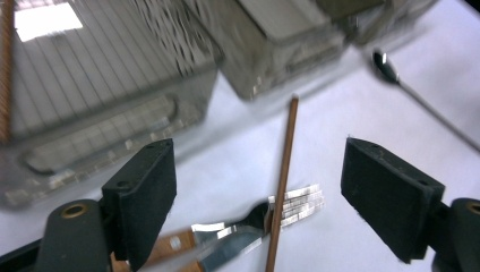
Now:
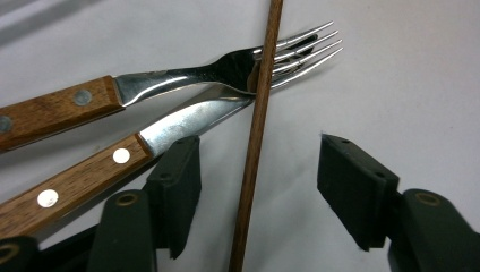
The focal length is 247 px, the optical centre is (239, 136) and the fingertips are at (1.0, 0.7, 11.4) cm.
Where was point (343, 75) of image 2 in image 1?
[327, 217]
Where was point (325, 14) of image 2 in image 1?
[315, 173]
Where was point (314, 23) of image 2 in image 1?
[308, 179]
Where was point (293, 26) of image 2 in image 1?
[294, 182]
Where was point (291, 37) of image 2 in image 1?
[293, 191]
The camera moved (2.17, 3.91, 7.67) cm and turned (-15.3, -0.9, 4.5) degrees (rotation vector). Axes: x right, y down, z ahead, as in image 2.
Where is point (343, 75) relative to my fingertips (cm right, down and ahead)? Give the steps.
In image 1: (327, 217)
Lens distortion: small
Without the rotation = (327, 217) rotated by (15.3, 0.9, -4.5) degrees = (331, 142)
Parallax in y = 142 − 75 = 67 px
Pixels from centre = 142 − 136 = 6 px
Depth = (focal length × move down − pixels from centre × move ahead) / parallax = (247 × 3.91 − 6 × 7.67) / 67 = (965.77 − 46.02) / 67 = 919.75 / 67 = 13.7 cm
Right of the camera = (x − centre x) × depth / focal length = (343 − 239) × 13.7 / 247 = 5.8 cm
Down from the camera = (y − centre y) × depth / focal length = (75 − 136) × 13.7 / 247 = -3.4 cm
From the fingertips = (right, down, depth) − fingertips = (5.8, -3.4, 13.7) − (1.0, 0.7, 11.4) = (4.8, -4.1, 2.3) cm
Between the fingers? no
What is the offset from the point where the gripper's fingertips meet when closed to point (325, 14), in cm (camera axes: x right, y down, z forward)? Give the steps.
In image 1: (315, 173)
Lens distortion: small
Without the rotation = (315, 173) rotated by (15.3, 0.9, -4.5) degrees = (319, 100)
Parallax in y = 100 − 14 = 86 px
Pixels from centre = 100 − 136 = -36 px
Depth = (focal length × move down − pixels from centre × move ahead) / parallax = (247 × 3.91 − (-36) × 7.67) / 86 = (965.77 − (-276.12)) / 86 = 1241.89 / 86 = 14.4 cm
Right of the camera = (x − centre x) × depth / focal length = (325 − 239) × 14.4 / 247 = 5.0 cm
Down from the camera = (y − centre y) × depth / focal length = (14 − 136) × 14.4 / 247 = -7.1 cm
From the fingertips = (right, down, depth) − fingertips = (5.0, -7.1, 14.4) − (1.0, 0.7, 11.4) = (4.0, -7.8, 3.0) cm
Between the fingers? no
